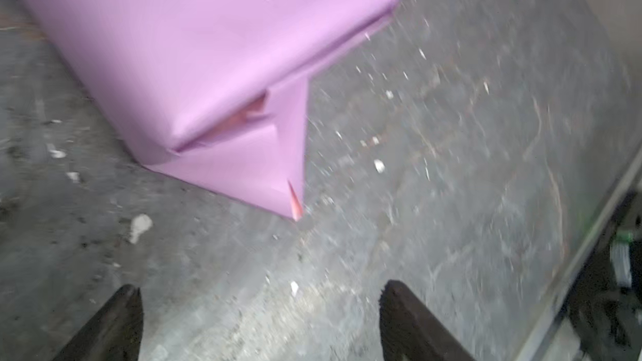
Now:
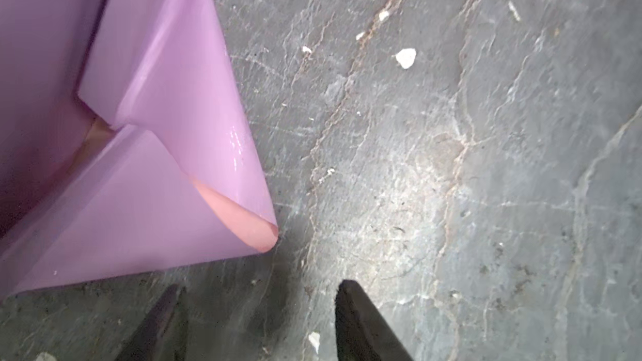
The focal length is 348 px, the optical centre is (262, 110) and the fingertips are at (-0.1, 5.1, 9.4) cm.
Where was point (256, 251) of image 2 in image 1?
[292, 216]
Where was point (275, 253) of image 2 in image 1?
[292, 227]
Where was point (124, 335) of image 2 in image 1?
[196, 229]
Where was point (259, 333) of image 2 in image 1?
[267, 267]
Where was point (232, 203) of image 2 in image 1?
[291, 184]
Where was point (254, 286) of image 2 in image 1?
[274, 239]
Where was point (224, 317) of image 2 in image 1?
[253, 248]
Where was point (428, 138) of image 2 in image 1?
[377, 210]
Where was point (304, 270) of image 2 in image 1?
[302, 245]
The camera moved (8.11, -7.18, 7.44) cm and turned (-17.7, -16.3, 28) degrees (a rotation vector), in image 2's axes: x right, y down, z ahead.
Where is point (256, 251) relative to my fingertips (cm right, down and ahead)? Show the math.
Match in image 1: (292, 216)
Lens distortion: small
With the camera's turn undone = (292, 216) rotated by (17.7, 16.3, -28) degrees = (414, 61)
Parallax in y = 61 - 251 = -190 px
Pixels from centre = 61 - 110 = -49 px
Depth = (focal length * move down - pixels from centre * move ahead) / parallax = (348 * (-7.18) - (-49) * 7.44) / (-190) = (-2498.64 - (-364.56)) / (-190) = -2134.08 / (-190) = 11.2 cm
Right of the camera ~ -0.2 cm
Down from the camera ~ 4.3 cm
From the fingertips = (right, down, depth) - fingertips = (-0.2, 4.3, 11.2) - (-0.1, 5.1, 9.4) = (-0.1, -0.8, 1.8) cm
Between the fingers? no
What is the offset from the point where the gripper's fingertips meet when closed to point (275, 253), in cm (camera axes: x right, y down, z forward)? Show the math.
Match in image 1: (292, 227)
Lens distortion: small
With the camera's turn undone = (292, 227) rotated by (17.7, 16.3, -28) degrees = (419, 71)
Parallax in y = 71 - 253 = -182 px
Pixels from centre = 71 - 110 = -39 px
Depth = (focal length * move down - pixels from centre * move ahead) / parallax = (348 * (-7.18) - (-39) * 7.44) / (-182) = (-2498.64 - (-290.16)) / (-182) = -2208.48 / (-182) = 12.1 cm
Right of the camera ~ 0.4 cm
Down from the camera ~ 4.7 cm
From the fingertips = (right, down, depth) - fingertips = (0.4, 4.7, 12.1) - (-0.1, 5.1, 9.4) = (0.5, -0.4, 2.7) cm
Between the fingers? no
